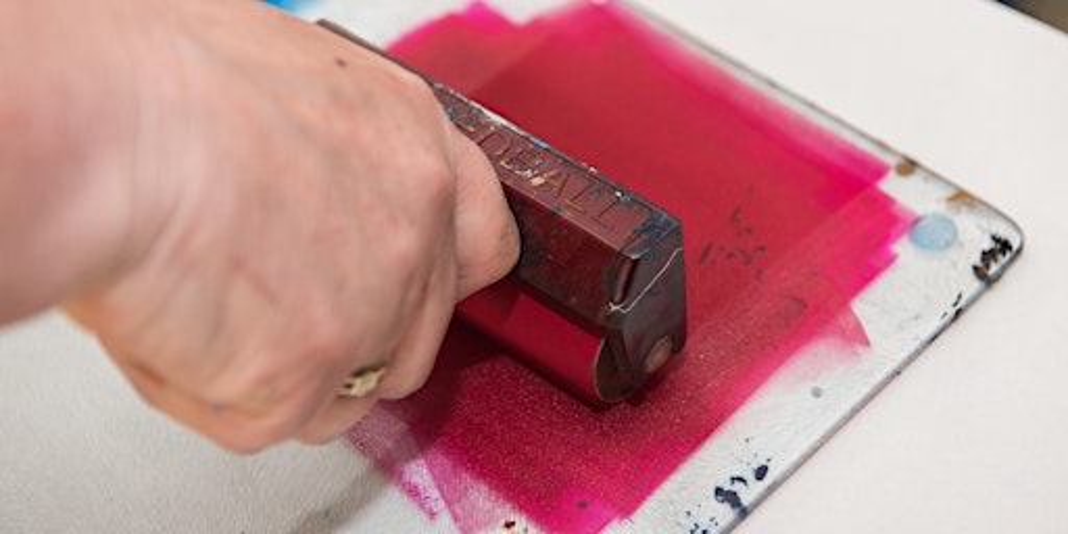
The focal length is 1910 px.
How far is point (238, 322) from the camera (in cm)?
43.6
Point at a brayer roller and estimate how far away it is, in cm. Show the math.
Position in the image: (574, 263)
Edges: (328, 21), (645, 380)
Span in pixels = √((645 − 328)² + (380 − 21)²) = 479 px
Physical span ≈ 13.5 cm
Depth = focal length × physical span / span in pixels = 1910 × 13.5 / 479 = 53.8 cm
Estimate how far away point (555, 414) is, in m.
0.574
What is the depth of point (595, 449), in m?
0.565
